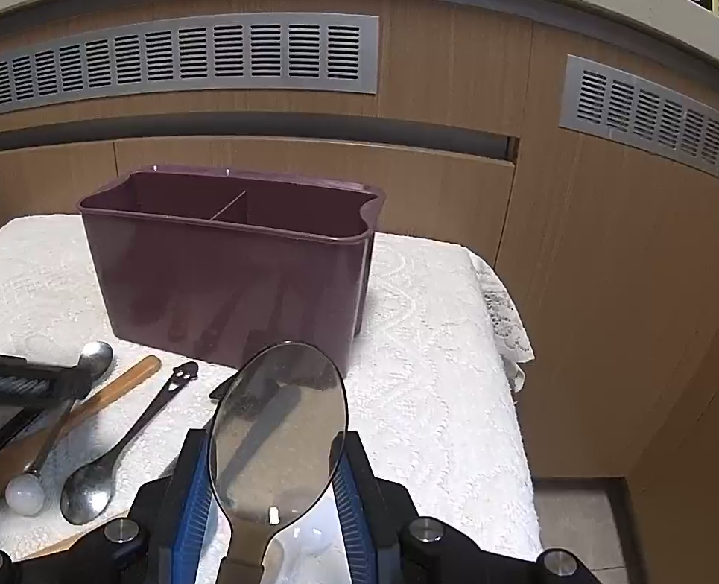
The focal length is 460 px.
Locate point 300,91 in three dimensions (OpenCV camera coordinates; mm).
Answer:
(-52, -200, 425)

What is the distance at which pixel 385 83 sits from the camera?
0.420 metres

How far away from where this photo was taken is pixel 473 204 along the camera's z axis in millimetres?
482

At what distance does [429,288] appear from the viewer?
0.405 meters

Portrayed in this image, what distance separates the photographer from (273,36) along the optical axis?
39.4cm

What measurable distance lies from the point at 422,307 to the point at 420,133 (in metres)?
0.190

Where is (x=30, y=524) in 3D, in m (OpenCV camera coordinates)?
(-0.164, 0.120, 0.168)

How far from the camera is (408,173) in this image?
46.8cm

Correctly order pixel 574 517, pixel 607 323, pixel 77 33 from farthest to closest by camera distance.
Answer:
pixel 574 517 → pixel 607 323 → pixel 77 33

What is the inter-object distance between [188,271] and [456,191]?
0.314m

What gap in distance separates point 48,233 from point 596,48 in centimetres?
63.8

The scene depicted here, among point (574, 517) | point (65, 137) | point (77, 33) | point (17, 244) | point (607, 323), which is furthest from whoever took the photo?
point (574, 517)

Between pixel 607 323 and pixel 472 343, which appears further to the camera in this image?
pixel 607 323

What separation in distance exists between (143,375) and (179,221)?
0.355ft

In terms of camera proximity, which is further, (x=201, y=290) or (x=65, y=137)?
(x=65, y=137)

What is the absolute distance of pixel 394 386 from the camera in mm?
297

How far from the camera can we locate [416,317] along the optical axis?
0.366 m

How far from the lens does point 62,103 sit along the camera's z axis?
16.46 inches

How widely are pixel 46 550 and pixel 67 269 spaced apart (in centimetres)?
29.6

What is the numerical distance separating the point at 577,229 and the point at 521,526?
0.376 meters

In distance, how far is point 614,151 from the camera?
1.439ft

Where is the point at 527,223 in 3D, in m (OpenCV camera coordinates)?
(0.191, -0.077, 0.490)
